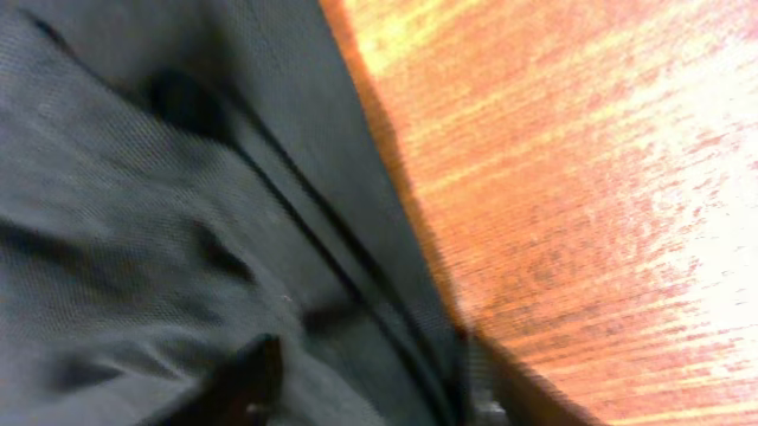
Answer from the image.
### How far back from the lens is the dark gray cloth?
3.8 in.

